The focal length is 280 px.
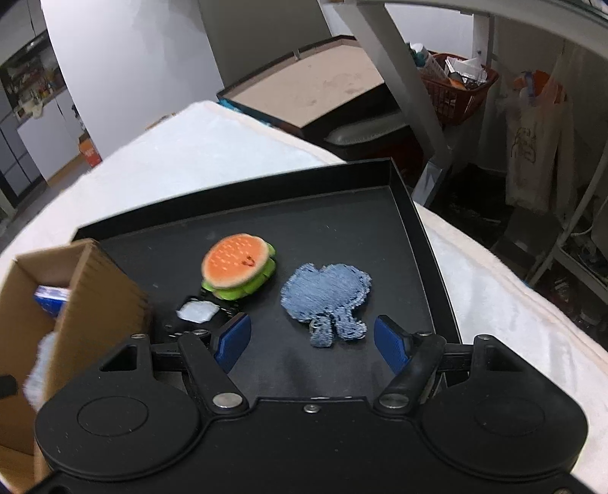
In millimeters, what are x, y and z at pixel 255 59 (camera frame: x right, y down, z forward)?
(-150, -514, 627)

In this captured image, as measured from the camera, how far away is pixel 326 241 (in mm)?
246

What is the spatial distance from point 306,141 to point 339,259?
0.224 m

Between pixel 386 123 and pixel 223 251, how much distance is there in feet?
1.235

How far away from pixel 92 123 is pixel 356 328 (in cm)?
159.5

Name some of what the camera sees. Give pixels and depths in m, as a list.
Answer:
- plush burger (238, 266): 0.204 m

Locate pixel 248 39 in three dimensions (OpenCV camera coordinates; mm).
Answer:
(-167, -565, 589)

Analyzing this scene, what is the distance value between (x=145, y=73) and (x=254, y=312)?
1513mm

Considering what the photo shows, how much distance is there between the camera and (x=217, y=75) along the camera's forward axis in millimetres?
1320

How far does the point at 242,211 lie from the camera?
28.5 cm

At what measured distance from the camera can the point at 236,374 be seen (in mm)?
186

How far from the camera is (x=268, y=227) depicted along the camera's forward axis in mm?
266

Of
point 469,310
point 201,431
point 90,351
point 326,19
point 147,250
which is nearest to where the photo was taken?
point 201,431

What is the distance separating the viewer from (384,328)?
114 mm

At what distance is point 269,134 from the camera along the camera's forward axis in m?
0.386

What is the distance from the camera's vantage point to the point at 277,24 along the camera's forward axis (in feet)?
2.000

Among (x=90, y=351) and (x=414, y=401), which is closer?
(x=414, y=401)

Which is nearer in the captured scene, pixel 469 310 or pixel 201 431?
pixel 201 431
